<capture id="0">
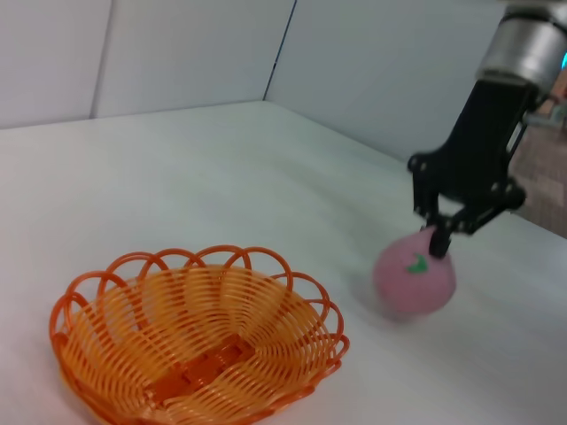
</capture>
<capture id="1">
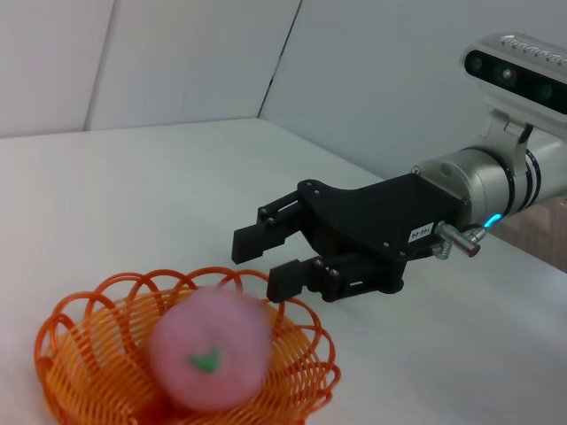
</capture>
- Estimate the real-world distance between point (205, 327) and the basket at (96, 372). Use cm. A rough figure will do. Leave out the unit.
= 6
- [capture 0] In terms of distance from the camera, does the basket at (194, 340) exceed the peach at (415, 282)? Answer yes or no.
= no
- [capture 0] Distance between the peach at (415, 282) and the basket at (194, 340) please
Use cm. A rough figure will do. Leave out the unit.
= 17
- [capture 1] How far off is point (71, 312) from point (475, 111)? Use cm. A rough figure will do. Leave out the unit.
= 66
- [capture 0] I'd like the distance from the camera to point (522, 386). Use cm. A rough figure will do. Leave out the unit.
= 40
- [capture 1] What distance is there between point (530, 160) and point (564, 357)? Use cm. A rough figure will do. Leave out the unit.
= 26
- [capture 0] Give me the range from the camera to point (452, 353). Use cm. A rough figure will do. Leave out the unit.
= 40
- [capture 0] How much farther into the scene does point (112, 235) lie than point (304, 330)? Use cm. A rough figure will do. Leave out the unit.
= 6
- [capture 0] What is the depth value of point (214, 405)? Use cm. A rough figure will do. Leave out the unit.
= 27
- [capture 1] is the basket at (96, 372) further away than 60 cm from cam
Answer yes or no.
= no
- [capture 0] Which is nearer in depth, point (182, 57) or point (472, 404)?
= point (472, 404)
